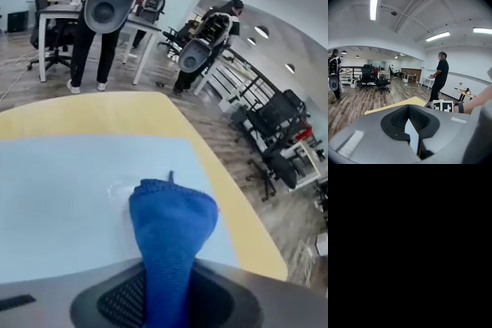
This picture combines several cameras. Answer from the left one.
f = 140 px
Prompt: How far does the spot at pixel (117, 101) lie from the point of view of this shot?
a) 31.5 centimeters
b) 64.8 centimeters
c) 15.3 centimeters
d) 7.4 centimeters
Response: a) 31.5 centimeters

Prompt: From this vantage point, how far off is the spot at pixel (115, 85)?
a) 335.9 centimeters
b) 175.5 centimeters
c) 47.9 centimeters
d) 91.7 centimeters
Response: b) 175.5 centimeters

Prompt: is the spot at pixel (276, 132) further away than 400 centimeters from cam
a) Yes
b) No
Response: b) No

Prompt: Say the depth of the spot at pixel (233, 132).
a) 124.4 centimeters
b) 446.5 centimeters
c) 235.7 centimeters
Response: c) 235.7 centimeters

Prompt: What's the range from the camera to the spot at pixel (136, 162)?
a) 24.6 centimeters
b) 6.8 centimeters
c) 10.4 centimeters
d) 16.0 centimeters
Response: d) 16.0 centimeters

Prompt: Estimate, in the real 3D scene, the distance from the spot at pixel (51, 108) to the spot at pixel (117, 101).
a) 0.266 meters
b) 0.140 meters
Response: b) 0.140 meters

